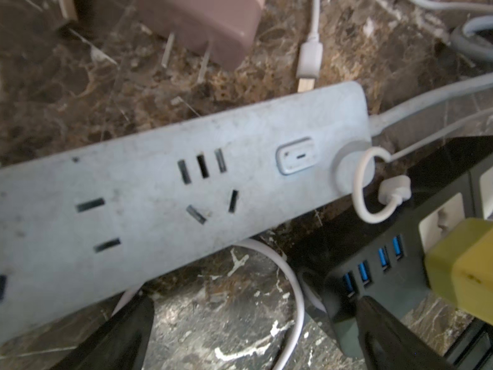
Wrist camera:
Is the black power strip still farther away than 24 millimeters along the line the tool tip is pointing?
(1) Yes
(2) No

(2)

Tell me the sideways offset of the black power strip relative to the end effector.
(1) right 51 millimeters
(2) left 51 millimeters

(1)

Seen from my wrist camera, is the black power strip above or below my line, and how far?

up 18 millimeters

